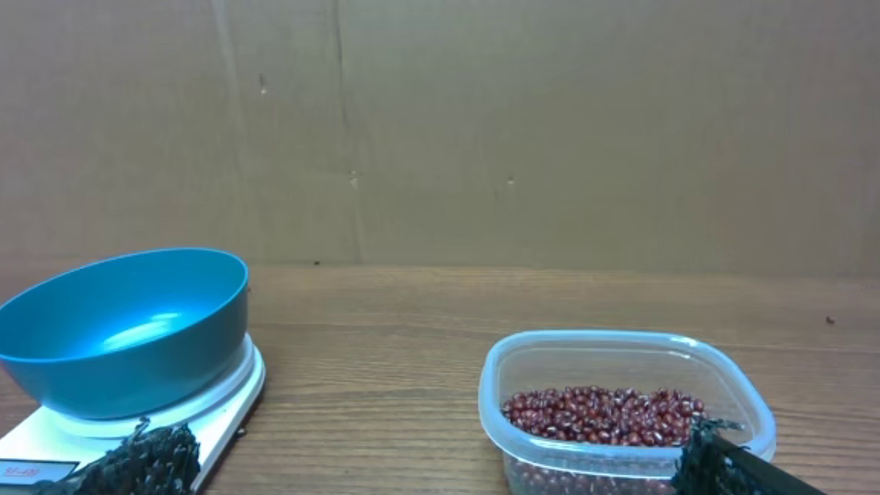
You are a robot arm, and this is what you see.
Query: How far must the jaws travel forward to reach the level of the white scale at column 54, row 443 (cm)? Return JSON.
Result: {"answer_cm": 18.1}
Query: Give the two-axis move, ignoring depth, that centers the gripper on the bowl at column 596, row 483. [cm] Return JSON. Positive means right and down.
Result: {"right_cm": 8.1, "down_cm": 13.9}
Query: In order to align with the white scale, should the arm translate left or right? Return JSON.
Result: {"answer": "left"}
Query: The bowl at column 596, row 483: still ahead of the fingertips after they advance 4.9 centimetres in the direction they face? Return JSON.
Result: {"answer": true}
